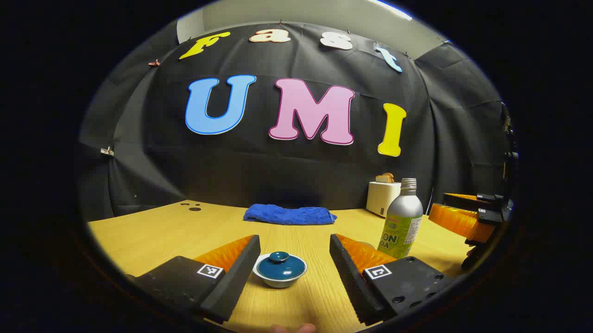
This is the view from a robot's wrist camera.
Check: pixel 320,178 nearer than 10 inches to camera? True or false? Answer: false
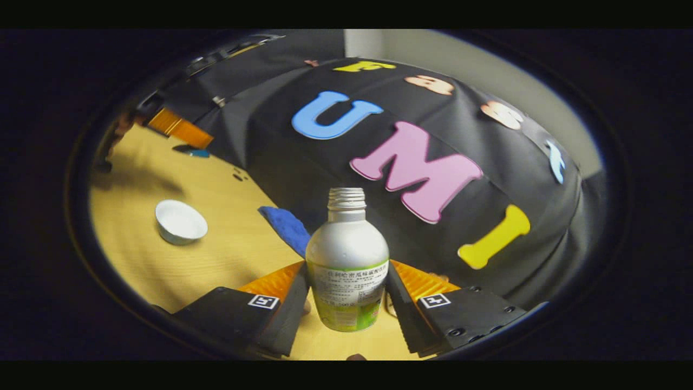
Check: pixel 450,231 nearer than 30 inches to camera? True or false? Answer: true
